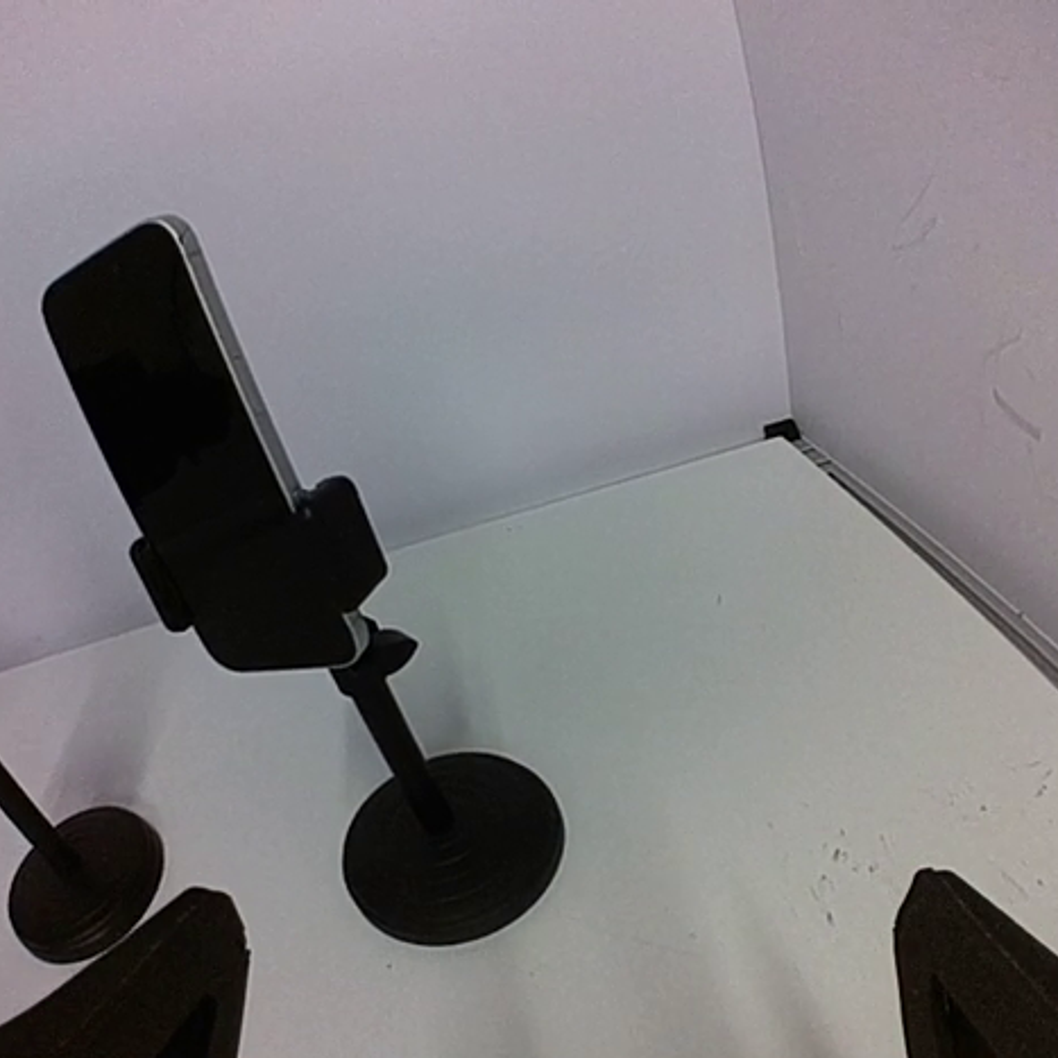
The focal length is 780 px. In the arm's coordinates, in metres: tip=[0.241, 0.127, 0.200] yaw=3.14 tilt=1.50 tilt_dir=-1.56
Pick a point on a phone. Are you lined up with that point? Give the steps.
Phone: at (139, 327)
Going straight down, the gripper lands: below the picture
Error right in the picture ≈ -0.104 m
Error up in the picture ≈ 0.143 m
Picture right, in the arm's axes = (cos(yaw), sin(yaw)) = (cos(3.14), sin(3.14)) = (-1.000, 0.002)
Picture up, in the arm's axes = (-sin(yaw), cos(yaw)) = (-0.002, -1.000)
Move = error right × picture right + error up × picture up = -0.104 × (-1.000, 0.002) + 0.143 × (-0.002, -1.000) = (0.104, -0.143) m
Goal = tip + move = (0.241, 0.127) + (0.104, -0.143) = (0.345, -0.016) m
Distance to move = √(0.104² + (-0.143)²) = 0.177 m
Lined up (within 0.02 m)? 0.177 ≥ 0.02, so no
